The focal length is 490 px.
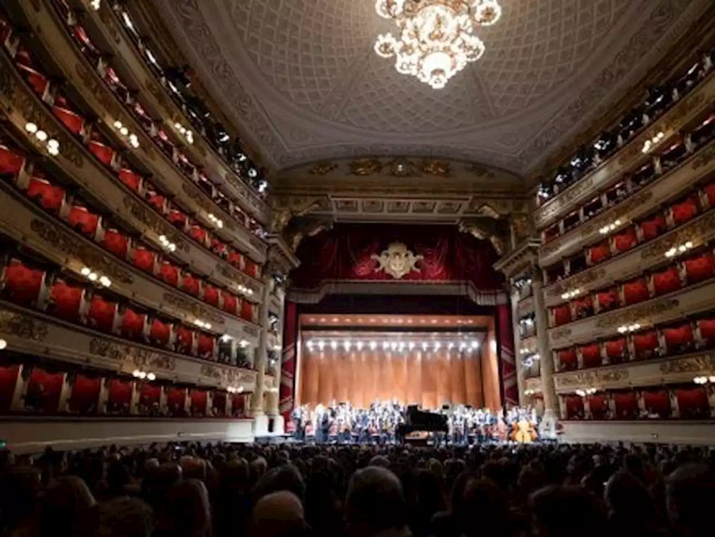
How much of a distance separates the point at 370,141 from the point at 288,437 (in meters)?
12.7

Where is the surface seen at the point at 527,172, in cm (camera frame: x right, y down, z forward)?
(763, -432, 2180)

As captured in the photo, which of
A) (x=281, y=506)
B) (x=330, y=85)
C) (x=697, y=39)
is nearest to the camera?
(x=281, y=506)

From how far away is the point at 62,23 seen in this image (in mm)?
9656

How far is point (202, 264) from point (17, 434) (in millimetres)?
8081

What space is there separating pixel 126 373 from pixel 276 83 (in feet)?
35.2

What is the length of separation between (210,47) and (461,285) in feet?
51.8

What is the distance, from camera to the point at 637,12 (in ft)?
45.1

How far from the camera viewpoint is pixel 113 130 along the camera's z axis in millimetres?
11758

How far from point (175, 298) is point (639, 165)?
15.2m

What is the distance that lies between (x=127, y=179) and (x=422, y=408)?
18.2m

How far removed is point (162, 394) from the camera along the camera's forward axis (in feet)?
45.7

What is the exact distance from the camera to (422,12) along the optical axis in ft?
38.3

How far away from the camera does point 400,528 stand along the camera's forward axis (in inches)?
86.1

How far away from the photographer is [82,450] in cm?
997

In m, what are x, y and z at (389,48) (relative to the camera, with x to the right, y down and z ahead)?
(0.83, -5.74, 12.73)

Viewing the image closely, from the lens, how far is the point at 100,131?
1170 centimetres

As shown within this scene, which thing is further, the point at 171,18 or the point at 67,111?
the point at 171,18

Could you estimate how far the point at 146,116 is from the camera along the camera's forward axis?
45.5 feet

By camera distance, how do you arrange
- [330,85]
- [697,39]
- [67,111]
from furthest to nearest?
[330,85] → [697,39] → [67,111]

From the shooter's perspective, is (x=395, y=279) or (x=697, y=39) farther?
(x=395, y=279)

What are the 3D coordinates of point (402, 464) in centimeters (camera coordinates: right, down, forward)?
(52, 227, 566)

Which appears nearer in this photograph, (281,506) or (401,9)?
(281,506)
